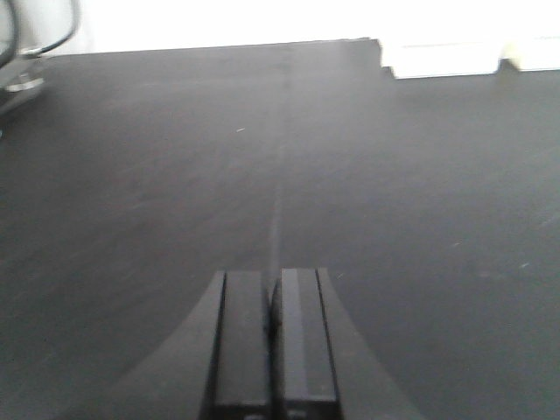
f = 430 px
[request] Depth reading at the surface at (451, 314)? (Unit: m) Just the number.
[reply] 0.280
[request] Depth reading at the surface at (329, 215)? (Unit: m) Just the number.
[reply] 0.370
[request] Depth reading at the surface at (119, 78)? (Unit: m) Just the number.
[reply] 0.694
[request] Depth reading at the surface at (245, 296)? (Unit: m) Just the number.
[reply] 0.102
